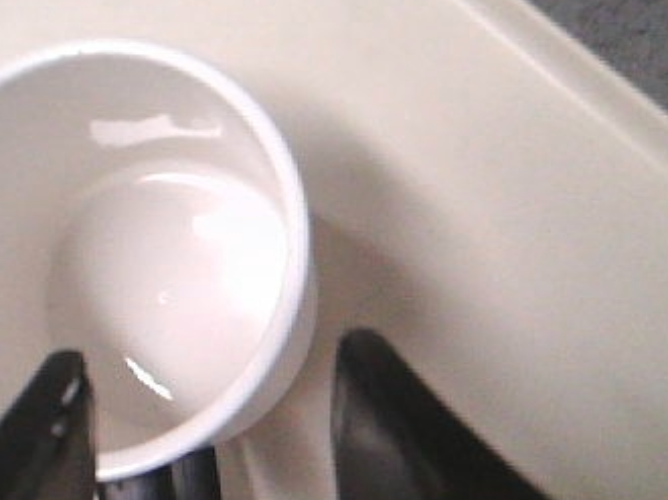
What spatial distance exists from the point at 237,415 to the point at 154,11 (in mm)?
161

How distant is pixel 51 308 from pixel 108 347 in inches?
0.75

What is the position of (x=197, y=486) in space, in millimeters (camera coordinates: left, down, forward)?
(31, 52, 227)

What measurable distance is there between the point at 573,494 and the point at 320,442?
66 millimetres

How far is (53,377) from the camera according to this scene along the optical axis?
102 millimetres

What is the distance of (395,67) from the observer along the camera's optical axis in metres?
0.304

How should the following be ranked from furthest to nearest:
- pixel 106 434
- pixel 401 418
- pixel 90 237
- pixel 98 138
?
pixel 90 237
pixel 98 138
pixel 106 434
pixel 401 418

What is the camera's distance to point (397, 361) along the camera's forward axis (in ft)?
0.359

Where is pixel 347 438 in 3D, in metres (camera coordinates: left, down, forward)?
(-0.001, 0.019, 0.107)

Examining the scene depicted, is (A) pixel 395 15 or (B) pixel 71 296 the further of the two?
(A) pixel 395 15

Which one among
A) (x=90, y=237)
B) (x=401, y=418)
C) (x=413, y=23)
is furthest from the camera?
(x=413, y=23)

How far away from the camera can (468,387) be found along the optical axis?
11.15 inches

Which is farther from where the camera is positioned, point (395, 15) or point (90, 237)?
point (395, 15)

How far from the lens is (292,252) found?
0.206 meters

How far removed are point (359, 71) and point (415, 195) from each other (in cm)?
4.2

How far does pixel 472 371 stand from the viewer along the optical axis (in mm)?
284

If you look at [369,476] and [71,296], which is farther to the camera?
[71,296]

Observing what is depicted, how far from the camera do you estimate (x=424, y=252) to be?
29.1 centimetres

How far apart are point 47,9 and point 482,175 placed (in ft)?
0.490

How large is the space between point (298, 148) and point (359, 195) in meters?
0.023

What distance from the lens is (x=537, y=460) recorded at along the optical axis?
0.915 feet

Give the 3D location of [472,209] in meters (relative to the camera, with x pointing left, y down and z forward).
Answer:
(-0.039, -0.012, 0.293)

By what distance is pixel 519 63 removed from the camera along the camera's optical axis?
0.301 metres
